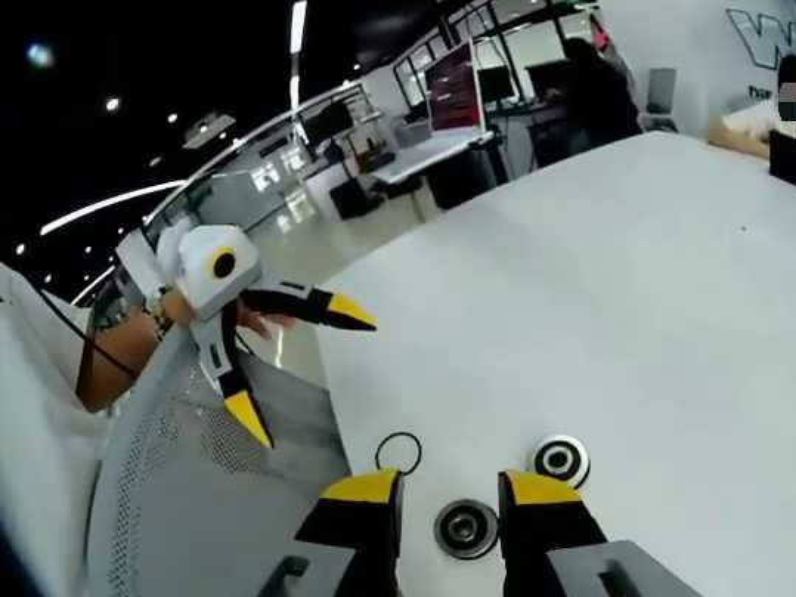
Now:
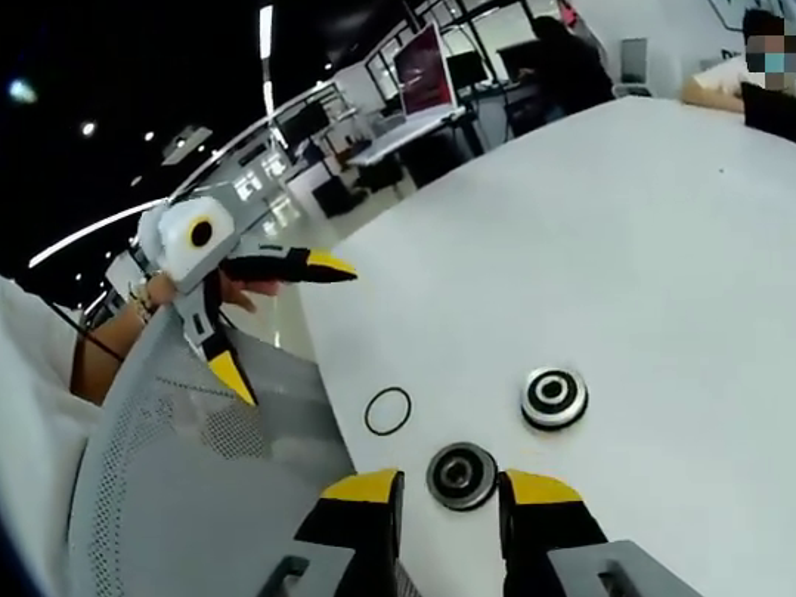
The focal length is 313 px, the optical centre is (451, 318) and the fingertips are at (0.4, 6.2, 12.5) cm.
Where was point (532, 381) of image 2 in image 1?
[539, 450]
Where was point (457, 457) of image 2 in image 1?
[463, 513]
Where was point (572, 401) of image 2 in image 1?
[575, 472]
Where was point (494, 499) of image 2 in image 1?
[497, 549]
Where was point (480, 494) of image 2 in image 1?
[484, 547]
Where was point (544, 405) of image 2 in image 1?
[549, 474]
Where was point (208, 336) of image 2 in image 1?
[226, 371]
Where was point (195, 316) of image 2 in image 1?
[212, 347]
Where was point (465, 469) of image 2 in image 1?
[471, 524]
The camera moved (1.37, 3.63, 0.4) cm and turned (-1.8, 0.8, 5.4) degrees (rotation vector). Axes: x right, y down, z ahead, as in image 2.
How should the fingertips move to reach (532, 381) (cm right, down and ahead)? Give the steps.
Same point in image 1: (539, 450)
Lens distortion: too large to triangulate
Depth by eye: about 19.1 cm
Right of the camera: about 5.2 cm
Down from the camera: about 4.0 cm
From the fingertips = (right, down, depth) - fingertips = (5.2, 4.0, 19.1) - (0.4, 6.2, 12.5) = (4.8, -2.2, 6.6) cm
Would the fingertips close on that exact spot? no
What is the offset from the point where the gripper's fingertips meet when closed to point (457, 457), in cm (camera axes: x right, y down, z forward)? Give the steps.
Same point in image 1: (463, 513)
Lens distortion: too large to triangulate
Depth by eye: about 17.4 cm
Right of the camera: about 0.4 cm
Down from the camera: about 8.3 cm
From the fingertips = (right, down, depth) - fingertips = (0.4, 8.3, 17.4) - (0.4, 6.2, 12.5) = (0.0, 2.1, 4.9) cm
Would the fingertips close on that exact spot? no
